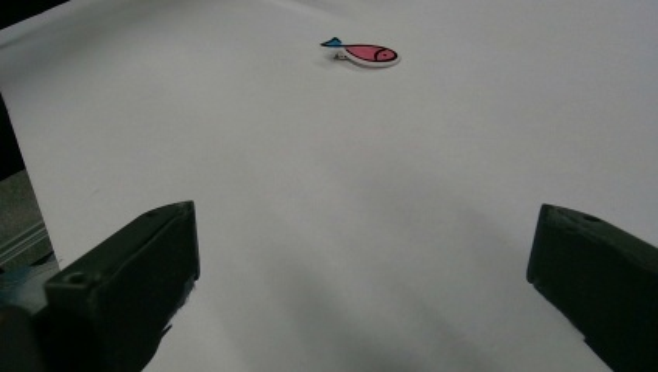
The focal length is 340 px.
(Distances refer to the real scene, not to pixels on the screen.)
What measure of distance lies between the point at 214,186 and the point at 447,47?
0.590ft

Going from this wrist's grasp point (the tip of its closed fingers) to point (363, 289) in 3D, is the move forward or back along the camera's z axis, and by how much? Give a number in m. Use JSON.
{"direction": "forward", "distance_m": 0.031}

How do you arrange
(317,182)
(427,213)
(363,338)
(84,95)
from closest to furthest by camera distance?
(363,338)
(427,213)
(317,182)
(84,95)

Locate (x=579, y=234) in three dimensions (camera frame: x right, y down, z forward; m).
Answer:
(0.055, 0.011, 0.073)

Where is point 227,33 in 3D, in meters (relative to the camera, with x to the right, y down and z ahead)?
(-0.093, -0.140, 0.308)

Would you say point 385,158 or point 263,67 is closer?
point 385,158

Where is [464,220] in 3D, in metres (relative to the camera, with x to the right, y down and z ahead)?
(0.062, 0.016, 0.153)

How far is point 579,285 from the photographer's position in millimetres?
74

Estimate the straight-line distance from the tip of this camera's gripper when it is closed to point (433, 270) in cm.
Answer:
5.5

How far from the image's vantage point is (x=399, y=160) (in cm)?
18.1

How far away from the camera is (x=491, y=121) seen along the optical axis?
0.604 feet

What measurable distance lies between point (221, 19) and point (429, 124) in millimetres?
248

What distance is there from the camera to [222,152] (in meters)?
0.212

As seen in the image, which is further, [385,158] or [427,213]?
[385,158]

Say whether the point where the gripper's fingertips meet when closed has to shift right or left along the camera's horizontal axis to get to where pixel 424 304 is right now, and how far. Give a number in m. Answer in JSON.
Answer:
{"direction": "right", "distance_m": 0.030}

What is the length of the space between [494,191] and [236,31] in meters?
0.263

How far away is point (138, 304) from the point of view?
6.3 cm

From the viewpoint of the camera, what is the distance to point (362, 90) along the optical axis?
0.726 feet

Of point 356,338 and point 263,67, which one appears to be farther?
point 263,67

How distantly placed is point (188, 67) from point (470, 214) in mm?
253

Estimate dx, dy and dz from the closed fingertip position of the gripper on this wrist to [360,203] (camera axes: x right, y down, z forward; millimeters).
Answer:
(7, 3, 57)

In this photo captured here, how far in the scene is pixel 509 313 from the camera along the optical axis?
12.6cm

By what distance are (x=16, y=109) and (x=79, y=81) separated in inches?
2.35

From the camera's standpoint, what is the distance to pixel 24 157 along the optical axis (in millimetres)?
257

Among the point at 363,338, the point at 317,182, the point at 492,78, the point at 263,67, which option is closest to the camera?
the point at 363,338

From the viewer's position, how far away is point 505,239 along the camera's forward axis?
144mm

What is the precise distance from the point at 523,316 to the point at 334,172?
4.23 inches
